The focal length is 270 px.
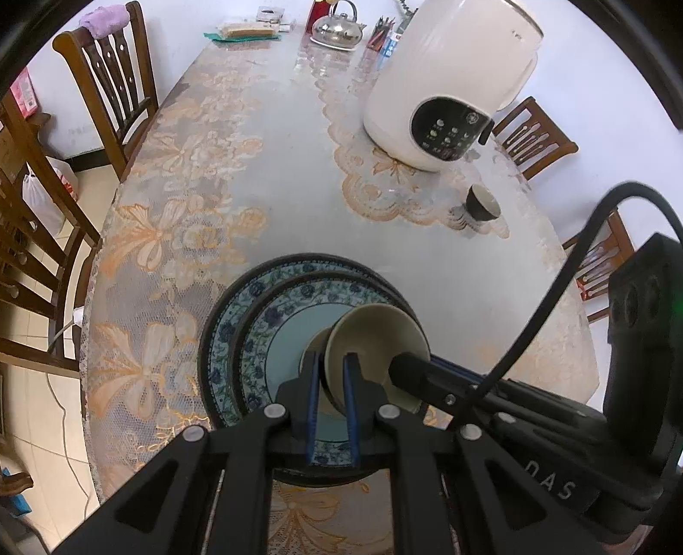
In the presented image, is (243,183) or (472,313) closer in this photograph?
(243,183)

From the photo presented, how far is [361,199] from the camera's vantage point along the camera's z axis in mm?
288

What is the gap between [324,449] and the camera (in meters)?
0.151

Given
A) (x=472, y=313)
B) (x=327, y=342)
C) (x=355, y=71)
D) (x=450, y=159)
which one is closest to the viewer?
(x=327, y=342)

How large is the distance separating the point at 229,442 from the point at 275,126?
35.5cm

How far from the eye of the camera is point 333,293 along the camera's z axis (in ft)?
0.674

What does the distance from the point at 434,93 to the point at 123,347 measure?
15.49 inches

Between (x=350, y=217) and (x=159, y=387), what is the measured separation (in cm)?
23.6

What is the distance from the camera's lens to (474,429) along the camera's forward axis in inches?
2.53

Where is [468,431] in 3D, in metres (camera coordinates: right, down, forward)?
(0.040, 0.046, 0.064)

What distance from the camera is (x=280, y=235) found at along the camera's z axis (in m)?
0.235

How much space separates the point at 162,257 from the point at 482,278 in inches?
13.83

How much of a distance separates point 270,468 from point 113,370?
0.570 feet

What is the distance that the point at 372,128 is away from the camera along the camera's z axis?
0.328 metres

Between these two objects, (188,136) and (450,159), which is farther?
(450,159)

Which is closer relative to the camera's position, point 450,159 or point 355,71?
point 450,159

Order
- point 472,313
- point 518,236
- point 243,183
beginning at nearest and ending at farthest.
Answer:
point 243,183, point 472,313, point 518,236

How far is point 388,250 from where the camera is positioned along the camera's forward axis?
0.879 feet

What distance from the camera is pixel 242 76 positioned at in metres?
0.359

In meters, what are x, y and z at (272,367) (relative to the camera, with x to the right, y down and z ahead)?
(-0.047, 0.062, 0.170)

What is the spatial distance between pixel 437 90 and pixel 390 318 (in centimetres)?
26.8

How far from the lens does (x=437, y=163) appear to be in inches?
12.81

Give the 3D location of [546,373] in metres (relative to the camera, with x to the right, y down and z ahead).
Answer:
(0.302, 0.134, 0.281)
